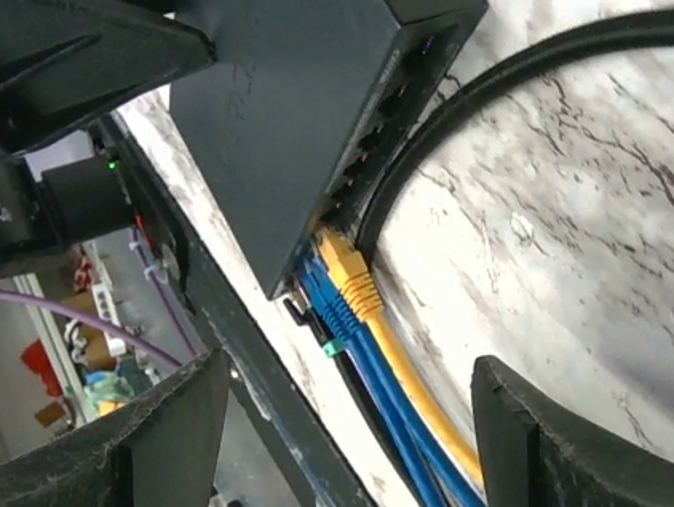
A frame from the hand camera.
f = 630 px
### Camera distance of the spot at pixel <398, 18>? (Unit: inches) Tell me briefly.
Along the camera's viewing axis, the spot at pixel <398, 18> is 5.1 in out.

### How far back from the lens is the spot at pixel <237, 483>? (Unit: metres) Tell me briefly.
The distance from the camera to the spot at pixel <237, 483> is 0.661 m.

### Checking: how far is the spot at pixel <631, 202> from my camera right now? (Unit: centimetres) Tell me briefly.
In camera coordinates, the spot at pixel <631, 202> has a depth of 12.4 cm.

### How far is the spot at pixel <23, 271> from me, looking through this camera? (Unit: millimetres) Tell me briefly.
From the viewpoint of this photo, the spot at pixel <23, 271> is 479 mm away.

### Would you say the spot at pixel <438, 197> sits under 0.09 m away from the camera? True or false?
False

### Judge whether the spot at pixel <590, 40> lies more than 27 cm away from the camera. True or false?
False

